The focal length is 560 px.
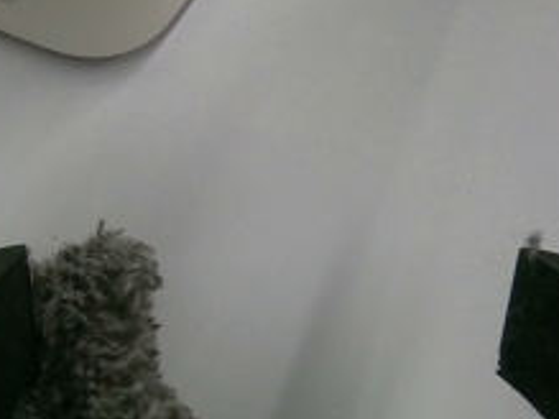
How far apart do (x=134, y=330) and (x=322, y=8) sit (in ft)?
0.580

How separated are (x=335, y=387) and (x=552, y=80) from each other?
156 millimetres

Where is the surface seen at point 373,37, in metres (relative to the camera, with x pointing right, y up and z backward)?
(0.036, 0.067, -0.226)

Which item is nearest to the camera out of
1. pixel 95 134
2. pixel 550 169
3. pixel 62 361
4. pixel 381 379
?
pixel 62 361

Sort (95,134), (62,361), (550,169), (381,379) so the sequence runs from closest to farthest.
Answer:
1. (62,361)
2. (381,379)
3. (95,134)
4. (550,169)

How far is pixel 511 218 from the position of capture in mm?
197

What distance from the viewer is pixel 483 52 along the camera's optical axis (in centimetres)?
23.3

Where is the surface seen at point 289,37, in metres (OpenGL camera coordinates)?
(0.003, 0.066, -0.217)

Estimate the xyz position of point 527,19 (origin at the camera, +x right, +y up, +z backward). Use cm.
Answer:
(10.3, 7.9, -24.8)

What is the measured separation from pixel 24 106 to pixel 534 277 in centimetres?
16.1

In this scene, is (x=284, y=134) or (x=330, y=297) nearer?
(x=330, y=297)

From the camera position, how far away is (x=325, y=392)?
155mm

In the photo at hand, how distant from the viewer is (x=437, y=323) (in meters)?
0.172

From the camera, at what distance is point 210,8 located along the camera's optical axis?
21.7cm

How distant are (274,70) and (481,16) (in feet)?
0.316

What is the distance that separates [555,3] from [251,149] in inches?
6.26

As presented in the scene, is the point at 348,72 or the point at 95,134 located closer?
the point at 95,134

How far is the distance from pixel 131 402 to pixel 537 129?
192 mm

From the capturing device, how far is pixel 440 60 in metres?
0.226

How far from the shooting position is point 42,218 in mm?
162

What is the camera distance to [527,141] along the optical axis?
0.215 metres

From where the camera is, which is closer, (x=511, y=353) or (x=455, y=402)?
(x=511, y=353)

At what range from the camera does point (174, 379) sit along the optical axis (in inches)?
5.83
